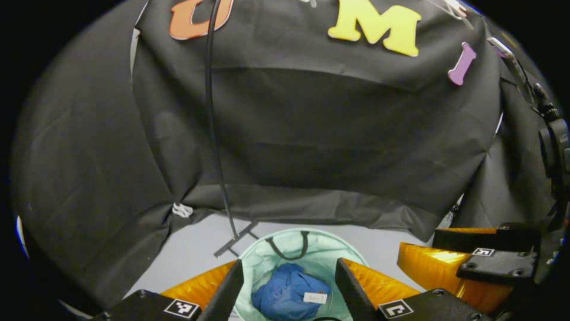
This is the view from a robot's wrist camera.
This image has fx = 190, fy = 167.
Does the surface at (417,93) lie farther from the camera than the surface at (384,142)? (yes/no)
no
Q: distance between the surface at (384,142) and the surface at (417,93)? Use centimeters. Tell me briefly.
Estimated: 28.0 centimetres.
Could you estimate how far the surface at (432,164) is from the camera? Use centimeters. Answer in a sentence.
I'd estimate 72.8 centimetres.
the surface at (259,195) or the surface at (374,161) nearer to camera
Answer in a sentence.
It looks like the surface at (374,161) is nearer.
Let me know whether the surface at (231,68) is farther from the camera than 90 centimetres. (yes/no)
no
